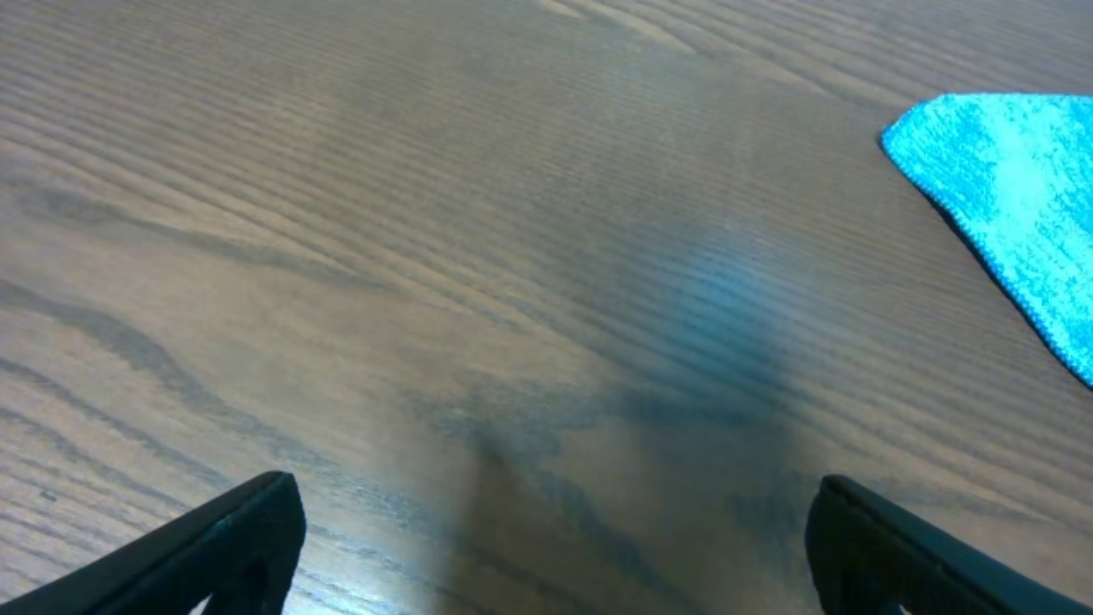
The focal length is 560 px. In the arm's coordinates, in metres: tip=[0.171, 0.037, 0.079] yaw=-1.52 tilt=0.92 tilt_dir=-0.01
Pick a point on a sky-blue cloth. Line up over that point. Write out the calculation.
Sky-blue cloth: pixel (993, 151)
Spot straight below the gripper: (524, 541)
Gap right in the picture ≈ 0.222 m
Gap up in the picture ≈ 0.176 m
Picture right, in the arm's axes = (cos(yaw), sin(yaw)) = (cos(-1.52), sin(-1.52)) = (0.051, -0.999)
Picture up, in the arm's axes = (-sin(yaw), cos(yaw)) = (0.999, 0.051)
Move = gap right · picture right + gap up · picture up = 0.222 · (0.051, -0.999) + 0.176 · (0.999, 0.051) = (0.187, -0.213) m
Target = tip + move = (0.171, 0.037) + (0.187, -0.213) = (0.358, -0.176) m
Distance to move = √(0.187² + (-0.213)²) = 0.283 m
Lined up to begin with (within 0.02 m)? 0.283 ≥ 0.02, so no
